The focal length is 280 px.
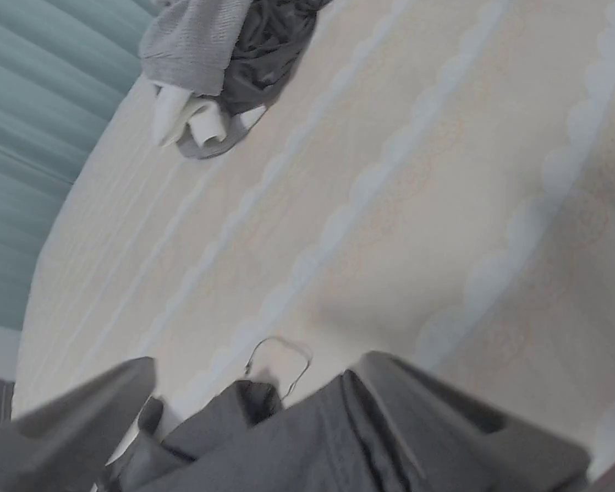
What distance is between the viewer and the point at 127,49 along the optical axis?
960mm

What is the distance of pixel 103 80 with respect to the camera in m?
0.992

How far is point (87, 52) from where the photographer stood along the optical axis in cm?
86.4

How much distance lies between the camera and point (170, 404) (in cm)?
19.0

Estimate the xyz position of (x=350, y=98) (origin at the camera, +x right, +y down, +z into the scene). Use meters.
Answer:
(0.032, -0.100, 0.182)

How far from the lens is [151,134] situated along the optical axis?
0.426 meters

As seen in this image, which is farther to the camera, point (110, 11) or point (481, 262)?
point (110, 11)

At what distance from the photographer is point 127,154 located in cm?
48.8

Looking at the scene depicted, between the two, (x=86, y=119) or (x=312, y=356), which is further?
(x=86, y=119)

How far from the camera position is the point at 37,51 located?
0.724 m

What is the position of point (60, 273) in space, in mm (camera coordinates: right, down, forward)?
(-634, 88, 571)

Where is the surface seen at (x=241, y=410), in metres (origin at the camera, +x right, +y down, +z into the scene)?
(-0.031, 0.085, 0.135)

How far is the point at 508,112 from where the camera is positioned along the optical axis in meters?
0.119

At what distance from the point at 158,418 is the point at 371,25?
13.96 inches

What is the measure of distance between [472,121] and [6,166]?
1.864 metres

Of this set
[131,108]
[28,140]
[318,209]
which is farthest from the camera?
[28,140]

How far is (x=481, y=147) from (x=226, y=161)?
0.202 metres

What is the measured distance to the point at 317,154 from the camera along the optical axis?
0.184m

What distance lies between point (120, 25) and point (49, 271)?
111.1 cm

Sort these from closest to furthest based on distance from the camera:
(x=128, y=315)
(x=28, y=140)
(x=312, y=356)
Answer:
1. (x=312, y=356)
2. (x=128, y=315)
3. (x=28, y=140)

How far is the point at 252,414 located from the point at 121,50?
4.969ft

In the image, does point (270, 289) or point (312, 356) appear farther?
point (270, 289)

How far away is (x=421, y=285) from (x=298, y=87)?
0.605 feet
